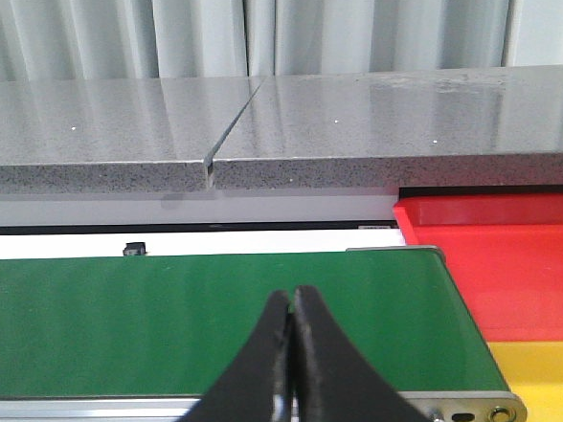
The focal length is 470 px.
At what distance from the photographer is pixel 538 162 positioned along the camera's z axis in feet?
1.672

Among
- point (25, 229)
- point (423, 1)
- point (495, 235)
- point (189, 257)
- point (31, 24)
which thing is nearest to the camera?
point (189, 257)

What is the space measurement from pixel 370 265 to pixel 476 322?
9.0 cm

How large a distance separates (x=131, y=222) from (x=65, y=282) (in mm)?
227

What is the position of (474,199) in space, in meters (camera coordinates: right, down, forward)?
(0.223, -0.013, 0.544)

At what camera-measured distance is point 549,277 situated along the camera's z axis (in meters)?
0.456

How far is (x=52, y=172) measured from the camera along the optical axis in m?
0.553

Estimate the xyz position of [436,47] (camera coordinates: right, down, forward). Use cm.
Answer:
(35.4, -37.5, 107.0)

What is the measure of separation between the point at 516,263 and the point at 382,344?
0.864 feet

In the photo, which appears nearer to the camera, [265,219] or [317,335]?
[317,335]

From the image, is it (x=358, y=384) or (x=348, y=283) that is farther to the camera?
(x=348, y=283)

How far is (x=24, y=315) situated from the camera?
0.334m

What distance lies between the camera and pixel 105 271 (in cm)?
38.0

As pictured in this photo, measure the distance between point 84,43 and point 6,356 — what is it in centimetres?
100.2

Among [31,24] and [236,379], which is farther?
[31,24]

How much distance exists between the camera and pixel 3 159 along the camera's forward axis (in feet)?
1.881

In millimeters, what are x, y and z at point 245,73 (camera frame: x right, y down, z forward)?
(-85, -328, 1115)

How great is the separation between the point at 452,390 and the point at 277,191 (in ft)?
1.103

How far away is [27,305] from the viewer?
0.344 metres

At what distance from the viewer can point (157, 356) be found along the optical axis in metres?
0.290

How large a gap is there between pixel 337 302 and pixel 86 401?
0.163m

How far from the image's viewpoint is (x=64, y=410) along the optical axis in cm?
26.5

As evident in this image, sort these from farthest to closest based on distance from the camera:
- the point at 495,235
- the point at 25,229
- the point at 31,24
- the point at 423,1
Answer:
the point at 31,24 → the point at 423,1 → the point at 25,229 → the point at 495,235
